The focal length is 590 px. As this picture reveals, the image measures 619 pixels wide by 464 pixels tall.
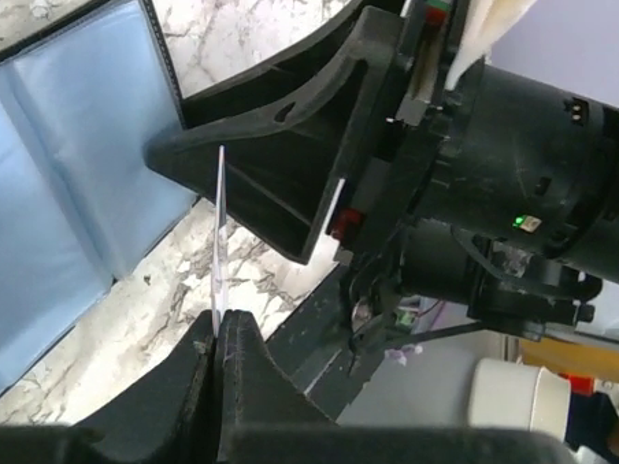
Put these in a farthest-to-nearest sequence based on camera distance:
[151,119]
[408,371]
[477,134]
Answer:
[408,371] > [151,119] > [477,134]

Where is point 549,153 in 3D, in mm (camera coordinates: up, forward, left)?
(24, 194, -74)

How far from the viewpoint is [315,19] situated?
35.8 centimetres

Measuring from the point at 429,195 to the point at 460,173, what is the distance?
0.041ft

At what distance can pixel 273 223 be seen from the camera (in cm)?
23.8

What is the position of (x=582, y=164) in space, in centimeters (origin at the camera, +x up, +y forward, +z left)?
(2.1, 19.5, -8.5)

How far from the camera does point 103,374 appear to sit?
0.257m

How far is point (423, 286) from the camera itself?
49.3 centimetres

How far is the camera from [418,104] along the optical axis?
0.540ft

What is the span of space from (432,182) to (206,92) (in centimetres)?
10.6

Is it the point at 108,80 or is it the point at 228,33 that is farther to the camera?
the point at 228,33

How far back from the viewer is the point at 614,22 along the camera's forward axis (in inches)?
24.61

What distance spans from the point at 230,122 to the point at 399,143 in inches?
2.69

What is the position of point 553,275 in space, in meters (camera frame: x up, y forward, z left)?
(-0.030, 0.415, -0.163)

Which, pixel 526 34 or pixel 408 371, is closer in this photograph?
pixel 408 371

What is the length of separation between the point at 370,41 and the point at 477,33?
0.093 feet

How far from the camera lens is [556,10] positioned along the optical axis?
25.48 inches

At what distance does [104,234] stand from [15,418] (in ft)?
0.263

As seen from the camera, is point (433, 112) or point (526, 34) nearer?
point (433, 112)

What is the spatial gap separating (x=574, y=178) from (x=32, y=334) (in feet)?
0.636

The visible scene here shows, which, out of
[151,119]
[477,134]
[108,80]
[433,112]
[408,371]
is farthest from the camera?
[408,371]

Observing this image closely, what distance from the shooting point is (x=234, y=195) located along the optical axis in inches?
9.50

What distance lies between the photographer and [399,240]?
49.1 centimetres
